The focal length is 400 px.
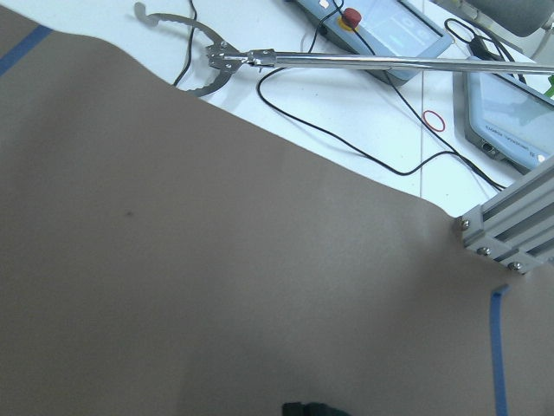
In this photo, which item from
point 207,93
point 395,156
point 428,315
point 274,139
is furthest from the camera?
point 395,156

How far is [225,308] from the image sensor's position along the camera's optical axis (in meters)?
0.24

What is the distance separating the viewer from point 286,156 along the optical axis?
321 millimetres

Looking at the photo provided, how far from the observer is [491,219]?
0.32 m

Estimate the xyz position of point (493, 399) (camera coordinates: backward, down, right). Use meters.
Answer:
(-0.276, 0.130, 0.149)

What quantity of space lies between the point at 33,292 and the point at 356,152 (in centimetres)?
40.7

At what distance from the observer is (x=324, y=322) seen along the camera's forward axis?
10.17 inches

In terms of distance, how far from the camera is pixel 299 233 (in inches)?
11.31

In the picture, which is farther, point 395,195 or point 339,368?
point 395,195

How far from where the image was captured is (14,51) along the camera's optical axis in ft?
0.90

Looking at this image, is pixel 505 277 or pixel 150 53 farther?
pixel 150 53

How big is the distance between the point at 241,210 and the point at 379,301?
116mm

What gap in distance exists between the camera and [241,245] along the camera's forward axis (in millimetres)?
265

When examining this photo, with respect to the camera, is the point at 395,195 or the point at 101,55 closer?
the point at 101,55

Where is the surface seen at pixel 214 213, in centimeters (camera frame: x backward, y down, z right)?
(-27.0, 0.2, -4.2)

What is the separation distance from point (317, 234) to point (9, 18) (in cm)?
27.2

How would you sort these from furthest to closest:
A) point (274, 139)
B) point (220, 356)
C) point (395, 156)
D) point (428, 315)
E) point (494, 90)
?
point (494, 90), point (395, 156), point (274, 139), point (428, 315), point (220, 356)

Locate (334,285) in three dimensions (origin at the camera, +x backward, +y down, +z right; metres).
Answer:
(-0.276, 0.052, 0.039)

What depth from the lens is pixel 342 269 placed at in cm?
28.5

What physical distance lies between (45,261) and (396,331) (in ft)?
0.72

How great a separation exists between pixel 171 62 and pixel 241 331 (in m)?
0.36

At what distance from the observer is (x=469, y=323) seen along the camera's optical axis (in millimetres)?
302

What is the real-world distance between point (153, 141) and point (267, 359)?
16.4 centimetres
